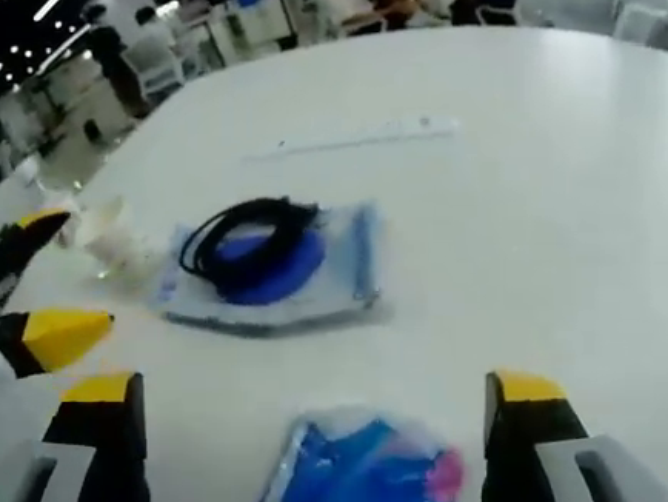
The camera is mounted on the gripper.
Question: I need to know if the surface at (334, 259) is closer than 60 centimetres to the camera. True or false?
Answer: true

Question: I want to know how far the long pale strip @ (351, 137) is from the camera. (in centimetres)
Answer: approx. 39.2 centimetres

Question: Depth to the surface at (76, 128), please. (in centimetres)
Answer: approx. 351.6 centimetres

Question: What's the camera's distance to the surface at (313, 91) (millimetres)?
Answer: approx. 533 millimetres

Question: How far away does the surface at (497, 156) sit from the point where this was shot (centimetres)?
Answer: approx. 30.9 centimetres

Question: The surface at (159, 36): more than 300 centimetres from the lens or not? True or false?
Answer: false

